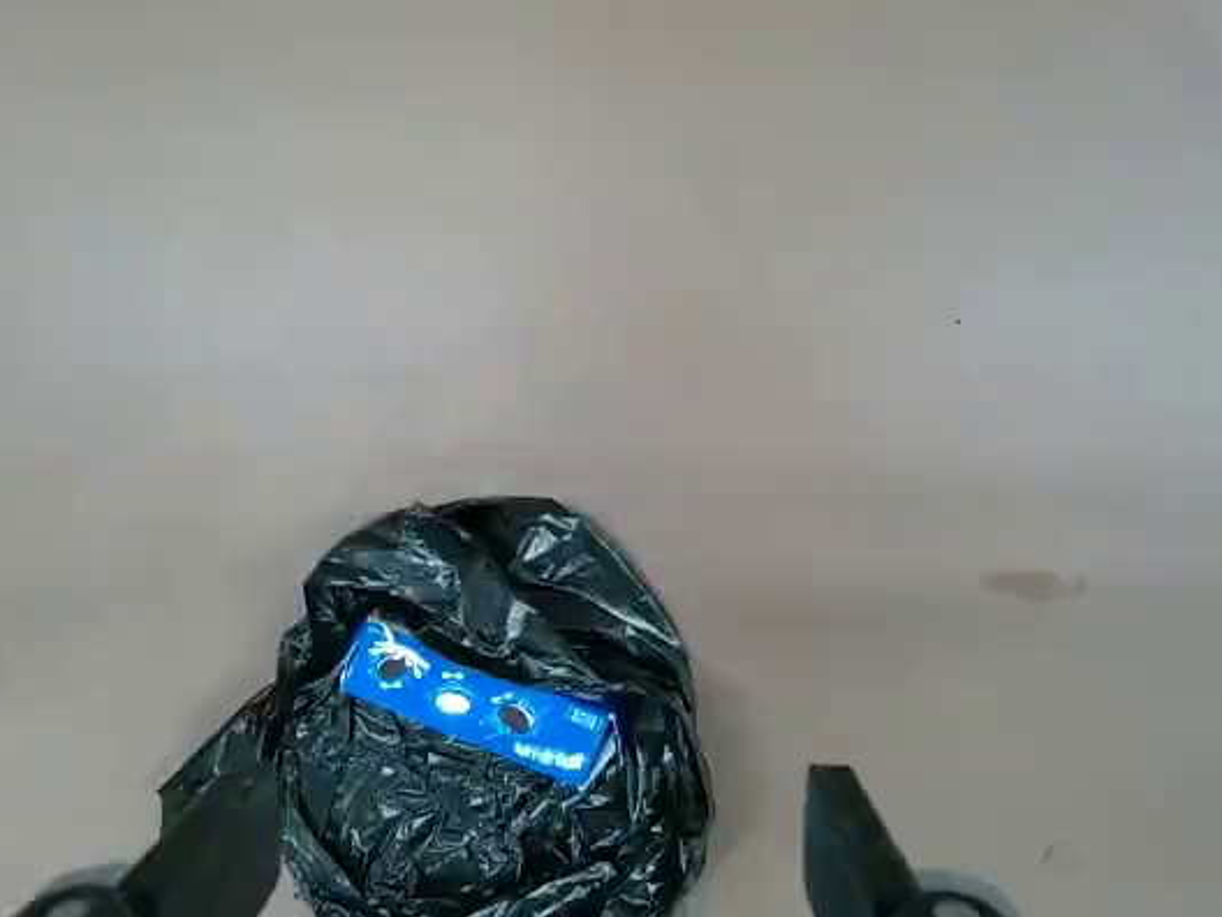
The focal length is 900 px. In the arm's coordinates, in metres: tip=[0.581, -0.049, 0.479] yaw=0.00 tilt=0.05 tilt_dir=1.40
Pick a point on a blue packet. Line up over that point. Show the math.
Blue packet: at (556, 735)
Spot straight below the gripper: (588, 508)
Error right in the picture ~ -0.020 m
Error up in the picture ~ -0.144 m
Picture right, in the arm's axes = (cos(yaw), sin(yaw)) = (cos(0.00), sin(0.00)) = (1.000, 0.000)
Picture up, in the arm's axes = (-sin(yaw), cos(yaw)) = (0.000, 1.000)
Move = error right * picture right + error up * picture up = -0.020 * (1.000, 0.000) + (-0.144) * (0.000, 1.000) = (-0.020, -0.144) m
Goal = tip + move = (0.581, -0.049) + (-0.020, -0.144) = (0.561, -0.193) m
Distance to move = sqrt((-0.020)**2 + (-0.144)**2) = 0.145 m
Lined up before moving (within 0.02 m)? 0.145 >= 0.02, so no
